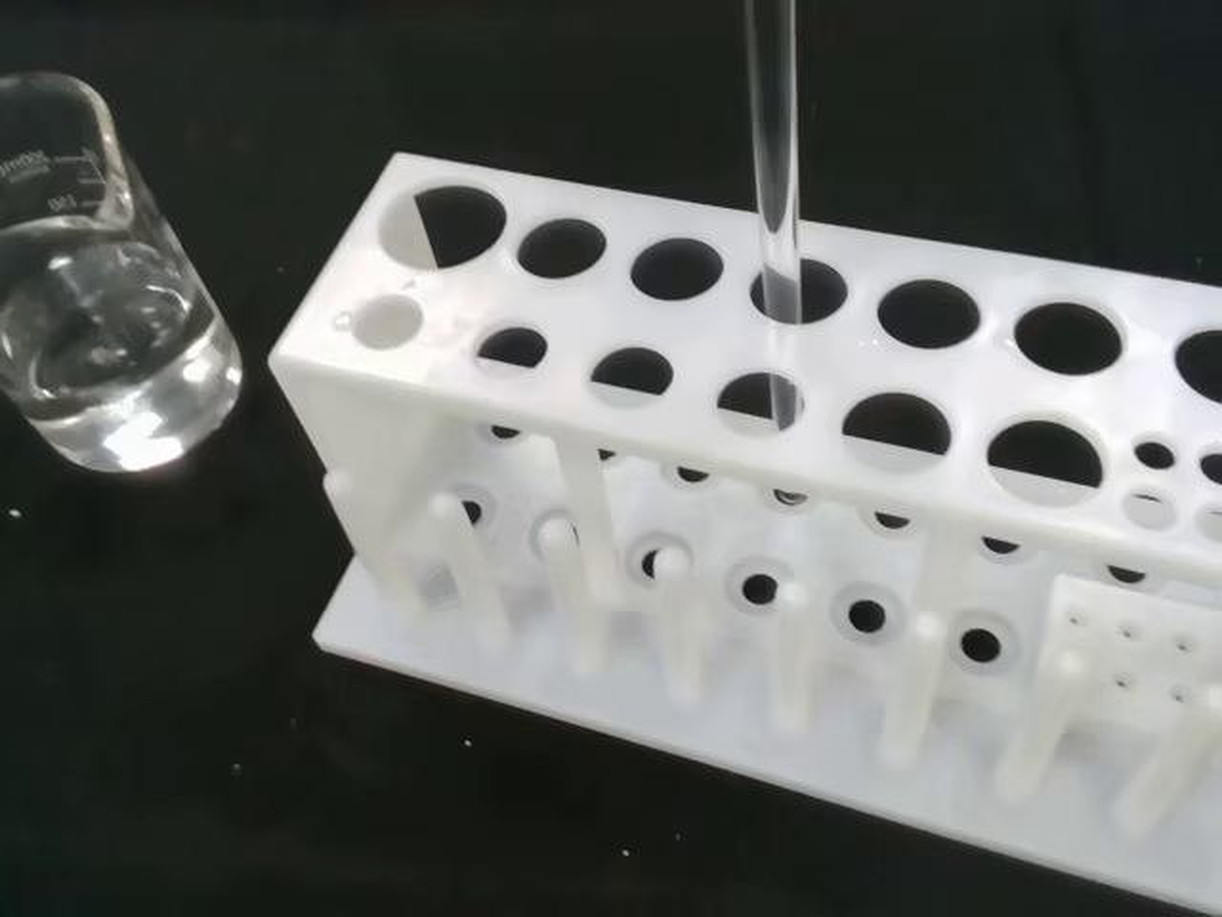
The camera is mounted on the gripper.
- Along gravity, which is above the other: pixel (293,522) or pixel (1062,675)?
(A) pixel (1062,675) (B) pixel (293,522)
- (A) pixel (1062,675)
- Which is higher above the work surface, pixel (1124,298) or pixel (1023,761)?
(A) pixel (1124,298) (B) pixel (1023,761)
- (A) pixel (1124,298)
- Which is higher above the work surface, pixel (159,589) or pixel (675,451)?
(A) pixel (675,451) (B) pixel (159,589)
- (A) pixel (675,451)
